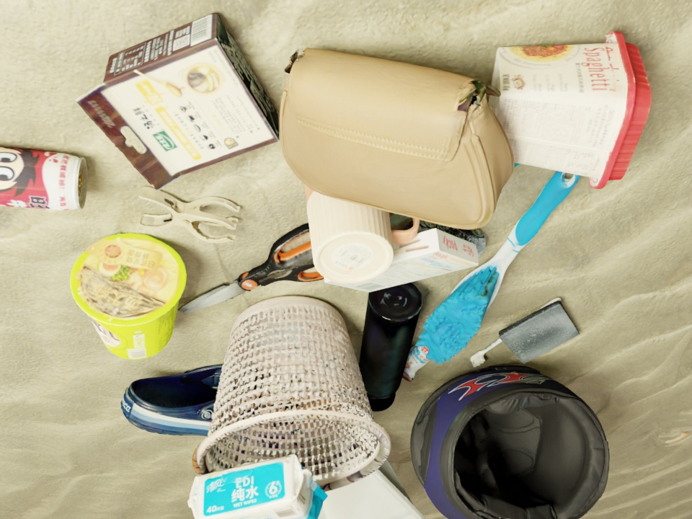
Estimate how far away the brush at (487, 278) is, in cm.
79.5
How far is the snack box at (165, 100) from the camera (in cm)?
57.0
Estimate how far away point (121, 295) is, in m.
0.675
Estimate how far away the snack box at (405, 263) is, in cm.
73.9
